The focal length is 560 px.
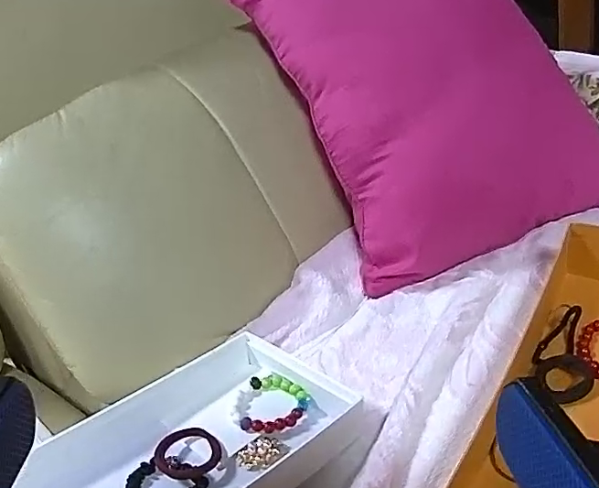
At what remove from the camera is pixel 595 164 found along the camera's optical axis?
600 millimetres

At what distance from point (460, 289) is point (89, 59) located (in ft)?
1.465

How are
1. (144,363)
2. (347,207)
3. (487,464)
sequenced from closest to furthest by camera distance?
(487,464) < (144,363) < (347,207)

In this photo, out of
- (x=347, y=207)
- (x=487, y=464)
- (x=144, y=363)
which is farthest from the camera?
(x=347, y=207)

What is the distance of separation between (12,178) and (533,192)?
20.26 inches

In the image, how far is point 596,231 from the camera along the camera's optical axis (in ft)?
1.537

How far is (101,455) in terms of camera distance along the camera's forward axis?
392 millimetres

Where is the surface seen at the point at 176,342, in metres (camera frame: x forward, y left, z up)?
(0.494, 0.110, -0.090)

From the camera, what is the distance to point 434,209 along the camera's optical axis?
0.515 meters

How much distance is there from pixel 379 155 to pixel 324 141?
0.062 meters

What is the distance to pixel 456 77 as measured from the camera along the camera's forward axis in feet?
1.760

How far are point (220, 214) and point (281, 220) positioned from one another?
0.208ft

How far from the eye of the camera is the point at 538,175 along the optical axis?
553 mm

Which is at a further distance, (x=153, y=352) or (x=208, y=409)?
(x=153, y=352)

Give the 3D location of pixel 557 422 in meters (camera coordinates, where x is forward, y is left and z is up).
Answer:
(0.092, -0.048, -0.033)

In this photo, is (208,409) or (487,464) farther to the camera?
(208,409)

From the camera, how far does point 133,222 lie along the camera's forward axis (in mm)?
494

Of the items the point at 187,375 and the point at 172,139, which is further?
the point at 172,139

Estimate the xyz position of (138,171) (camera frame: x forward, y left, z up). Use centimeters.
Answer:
(50.3, 14.9, 6.7)

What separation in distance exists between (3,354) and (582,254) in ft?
2.007

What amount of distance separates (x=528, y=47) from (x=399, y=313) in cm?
35.9

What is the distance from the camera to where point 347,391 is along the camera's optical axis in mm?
411

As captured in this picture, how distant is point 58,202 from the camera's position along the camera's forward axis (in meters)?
0.473
